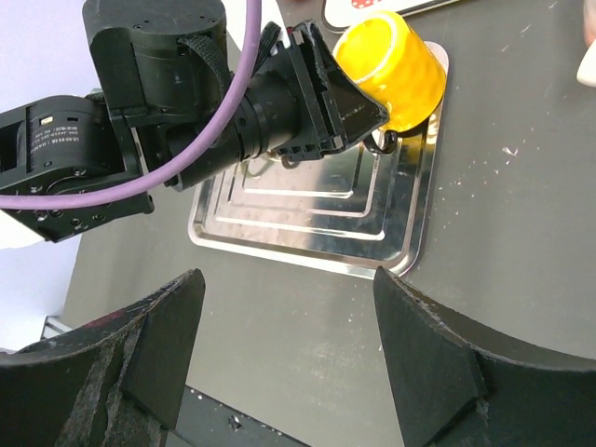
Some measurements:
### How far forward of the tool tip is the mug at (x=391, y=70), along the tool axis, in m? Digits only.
0.213

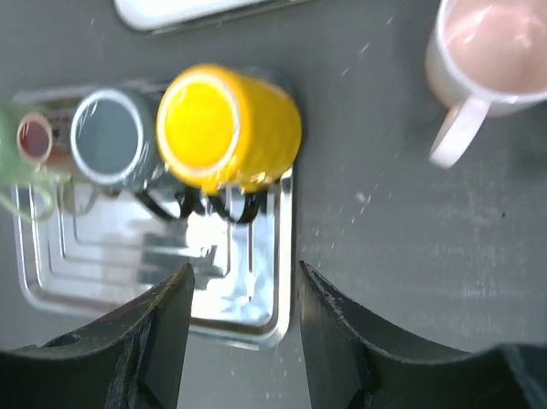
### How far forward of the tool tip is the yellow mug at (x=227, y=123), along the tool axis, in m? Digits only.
0.124

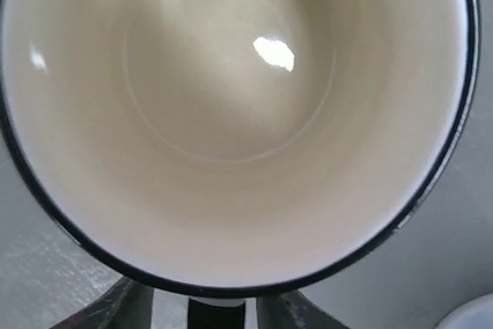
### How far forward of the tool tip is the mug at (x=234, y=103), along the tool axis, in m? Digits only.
0.050

